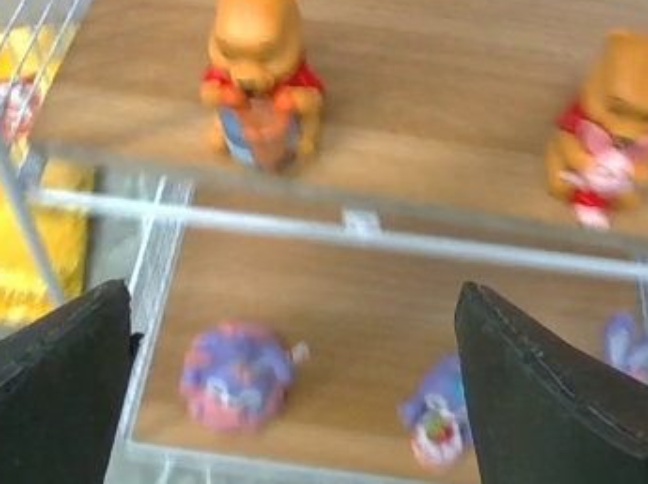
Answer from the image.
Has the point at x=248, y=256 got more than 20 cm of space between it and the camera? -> yes
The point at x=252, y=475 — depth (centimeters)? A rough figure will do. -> 41
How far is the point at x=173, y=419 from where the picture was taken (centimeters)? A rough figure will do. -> 41
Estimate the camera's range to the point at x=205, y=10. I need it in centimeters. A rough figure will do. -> 24
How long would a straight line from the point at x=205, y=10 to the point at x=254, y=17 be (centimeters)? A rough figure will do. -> 7
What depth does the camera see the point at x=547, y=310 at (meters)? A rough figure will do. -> 0.46
